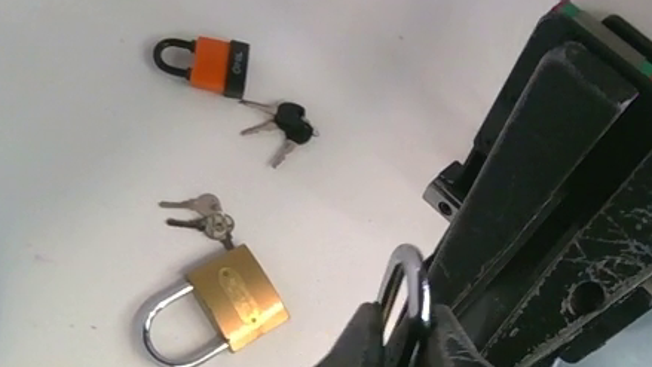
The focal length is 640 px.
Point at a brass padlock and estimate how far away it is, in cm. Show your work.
Pixel: (230, 287)
Endpoints: (148, 350), (267, 278)
Span in the image = √((267 − 148)² + (350 − 278)²) = 139 px
True span ≈ 9.7 cm
Depth = focal length × true span / span in the image = 640 × 9.7 / 139 = 44.7 cm
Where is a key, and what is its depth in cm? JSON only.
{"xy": [288, 121], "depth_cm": 53.4}
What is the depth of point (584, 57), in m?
0.145
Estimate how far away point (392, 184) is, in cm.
57.7
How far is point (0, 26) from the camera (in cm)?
46.1
